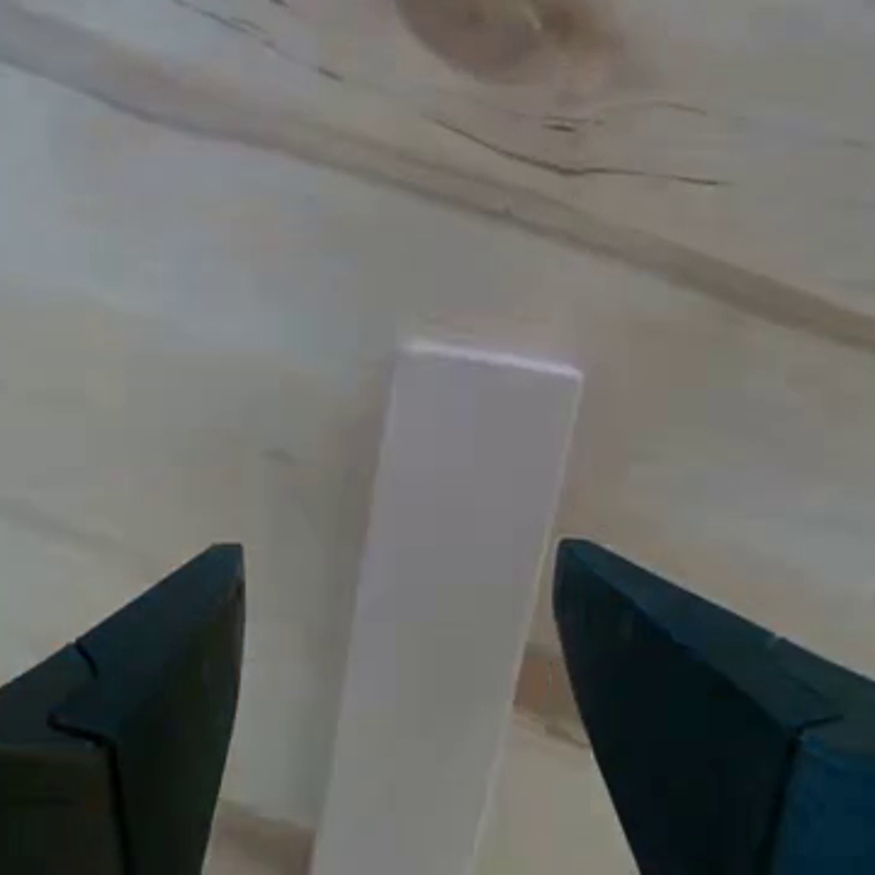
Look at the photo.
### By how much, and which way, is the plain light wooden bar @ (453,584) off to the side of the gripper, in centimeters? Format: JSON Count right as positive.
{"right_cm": 1.0}

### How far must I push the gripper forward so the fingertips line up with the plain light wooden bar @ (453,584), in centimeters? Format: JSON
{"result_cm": 2.4}

